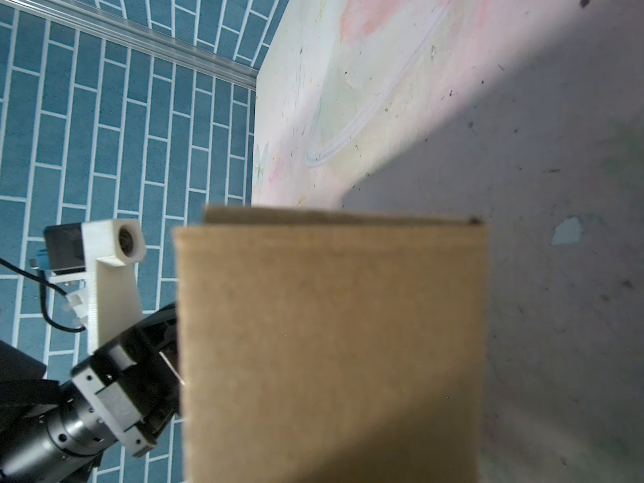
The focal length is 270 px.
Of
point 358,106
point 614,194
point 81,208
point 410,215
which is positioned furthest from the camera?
point 81,208

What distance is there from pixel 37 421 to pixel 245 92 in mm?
694

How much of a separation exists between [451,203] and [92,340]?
24.5cm

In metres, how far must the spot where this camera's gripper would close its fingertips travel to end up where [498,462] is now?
0.10

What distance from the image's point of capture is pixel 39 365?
19.7cm

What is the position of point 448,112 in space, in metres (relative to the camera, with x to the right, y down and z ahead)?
(0.078, -0.074, 0.167)

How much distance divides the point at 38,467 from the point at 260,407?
0.26 meters

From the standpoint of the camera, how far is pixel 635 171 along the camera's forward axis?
9.4 cm

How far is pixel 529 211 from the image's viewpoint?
4.85 inches

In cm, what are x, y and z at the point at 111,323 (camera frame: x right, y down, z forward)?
(-14.9, 5.5, 19.6)

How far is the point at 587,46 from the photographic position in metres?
0.11

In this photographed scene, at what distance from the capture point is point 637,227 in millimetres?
92

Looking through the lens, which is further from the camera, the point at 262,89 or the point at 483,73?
the point at 262,89

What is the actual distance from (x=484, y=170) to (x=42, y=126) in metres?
0.72

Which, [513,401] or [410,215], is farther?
[410,215]

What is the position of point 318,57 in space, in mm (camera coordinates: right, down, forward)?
(-3, -214, 350)

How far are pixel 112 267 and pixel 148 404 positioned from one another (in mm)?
94

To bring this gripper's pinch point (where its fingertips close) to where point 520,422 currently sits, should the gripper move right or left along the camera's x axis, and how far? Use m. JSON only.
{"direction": "right", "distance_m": 0.088}

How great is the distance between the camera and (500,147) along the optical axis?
0.14 meters

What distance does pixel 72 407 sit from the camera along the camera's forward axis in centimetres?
18.3

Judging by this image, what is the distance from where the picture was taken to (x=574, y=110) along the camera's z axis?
11.2 centimetres

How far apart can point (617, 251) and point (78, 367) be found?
10.47 inches

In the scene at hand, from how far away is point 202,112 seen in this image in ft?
2.13

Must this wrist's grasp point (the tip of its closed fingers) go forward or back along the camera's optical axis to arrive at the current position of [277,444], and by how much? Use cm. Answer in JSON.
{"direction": "back", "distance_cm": 5.2}

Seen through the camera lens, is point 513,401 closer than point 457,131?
Yes

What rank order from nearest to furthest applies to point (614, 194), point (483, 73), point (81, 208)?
point (614, 194)
point (483, 73)
point (81, 208)

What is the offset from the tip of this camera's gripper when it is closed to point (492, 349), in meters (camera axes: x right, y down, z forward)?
(0.083, -0.004, 0.039)
